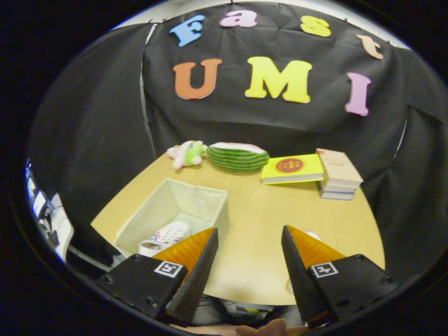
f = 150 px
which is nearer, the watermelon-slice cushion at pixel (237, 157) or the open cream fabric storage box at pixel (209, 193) The open cream fabric storage box is nearer the lens.
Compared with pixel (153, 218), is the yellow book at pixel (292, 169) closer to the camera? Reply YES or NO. NO
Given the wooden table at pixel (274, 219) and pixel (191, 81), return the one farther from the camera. That's pixel (191, 81).
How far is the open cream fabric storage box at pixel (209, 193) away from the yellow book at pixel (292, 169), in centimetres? Estimated: 39.7 centimetres.
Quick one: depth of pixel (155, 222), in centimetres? It's 38.1 centimetres away.
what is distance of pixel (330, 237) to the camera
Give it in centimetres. That's 35.0 centimetres.
